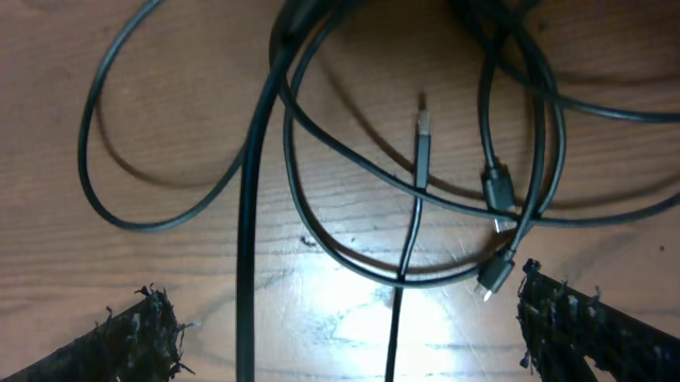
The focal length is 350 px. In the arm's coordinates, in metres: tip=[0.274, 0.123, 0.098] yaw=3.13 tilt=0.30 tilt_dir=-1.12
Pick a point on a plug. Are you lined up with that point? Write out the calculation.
Plug: pixel (496, 270)
Where the gripper would land: (363, 219)
Gap right in the picture ≈ 0.072 m
Gap up in the picture ≈ -0.021 m
Picture right, in the arm's axes = (cos(yaw), sin(yaw)) = (cos(3.13), sin(3.13)) = (-1.000, 0.012)
Picture up, in the arm's axes = (-sin(yaw), cos(yaw)) = (-0.012, -1.000)
Move = gap right × picture right + gap up × picture up = 0.072 × (-1.000, 0.012) + (-0.021) × (-0.012, -1.000) = (-0.072, 0.022) m
Target = tip + move = (0.274, 0.123) + (-0.072, 0.022) = (0.202, 0.145) m
Distance to move = √((-0.072)² + 0.022²) = 0.075 m
Lined up (within 0.02 m)? 0.075 ≥ 0.02, so no
